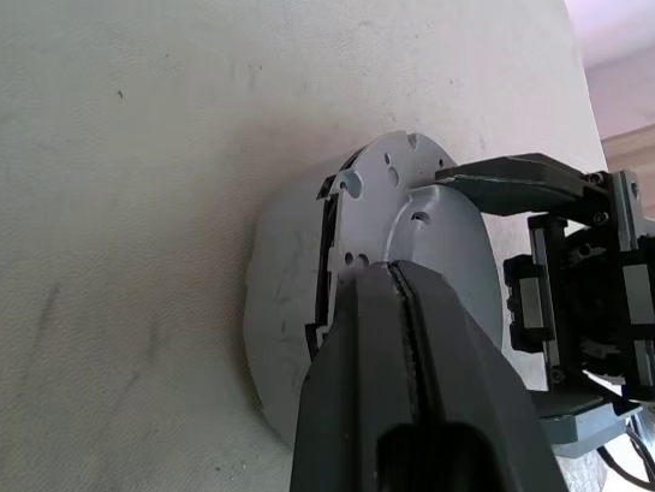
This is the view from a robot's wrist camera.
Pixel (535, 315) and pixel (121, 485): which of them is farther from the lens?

pixel (535, 315)

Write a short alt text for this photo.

A robotic gripper reaches toward a round grey part on a pale, scuffed surface.

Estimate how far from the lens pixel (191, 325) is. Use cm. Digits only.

12.0

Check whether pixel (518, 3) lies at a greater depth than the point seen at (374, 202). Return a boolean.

true

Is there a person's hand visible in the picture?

No, there isn't one in view.

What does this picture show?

It shows dark gripper fingers at a round grey object with holes in its face, resting on an off-white surface with smudges and scuff marks.

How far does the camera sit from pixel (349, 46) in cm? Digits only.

19.3

